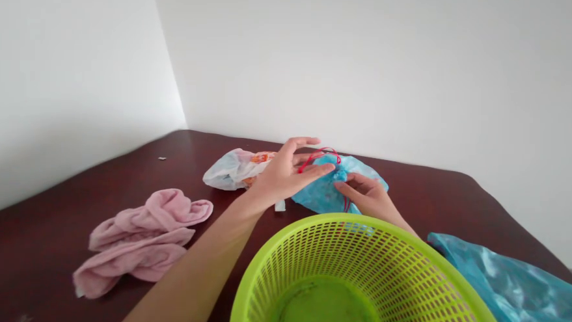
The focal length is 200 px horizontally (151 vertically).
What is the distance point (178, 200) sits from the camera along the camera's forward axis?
0.512m

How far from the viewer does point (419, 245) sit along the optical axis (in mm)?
278

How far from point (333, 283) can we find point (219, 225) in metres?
0.288

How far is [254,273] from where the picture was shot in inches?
9.36

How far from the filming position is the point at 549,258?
494 millimetres

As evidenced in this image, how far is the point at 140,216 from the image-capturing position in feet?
1.494

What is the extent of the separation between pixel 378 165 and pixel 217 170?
680mm

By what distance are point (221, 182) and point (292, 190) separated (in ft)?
1.006

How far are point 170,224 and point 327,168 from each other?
36.5 centimetres

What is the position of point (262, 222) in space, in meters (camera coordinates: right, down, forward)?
(-0.058, 0.219, 0.578)

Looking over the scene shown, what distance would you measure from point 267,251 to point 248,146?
0.695m

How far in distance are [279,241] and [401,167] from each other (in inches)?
31.19

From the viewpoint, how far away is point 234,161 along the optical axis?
0.593 metres

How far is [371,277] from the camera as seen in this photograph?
0.366m

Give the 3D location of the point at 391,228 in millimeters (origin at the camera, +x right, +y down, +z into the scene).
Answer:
(155, 131, 294)

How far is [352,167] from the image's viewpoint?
1.790 ft

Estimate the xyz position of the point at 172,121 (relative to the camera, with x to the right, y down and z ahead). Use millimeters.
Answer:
(-491, -235, 924)

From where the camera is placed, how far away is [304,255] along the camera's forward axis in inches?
13.95
